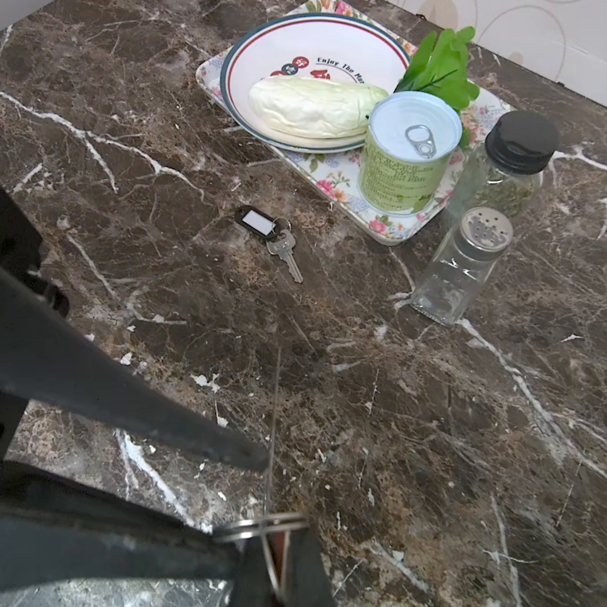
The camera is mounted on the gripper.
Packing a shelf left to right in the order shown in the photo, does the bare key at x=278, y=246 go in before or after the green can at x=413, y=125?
before
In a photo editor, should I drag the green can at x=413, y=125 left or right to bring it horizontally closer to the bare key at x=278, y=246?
left
